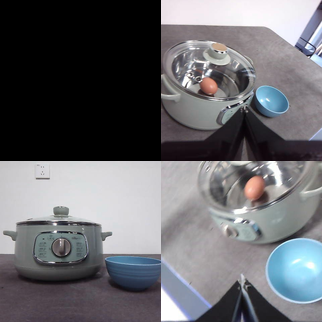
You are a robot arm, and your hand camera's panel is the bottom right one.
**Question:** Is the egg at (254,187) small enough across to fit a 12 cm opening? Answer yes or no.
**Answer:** Yes

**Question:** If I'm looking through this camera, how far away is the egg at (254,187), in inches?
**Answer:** 16.4 in

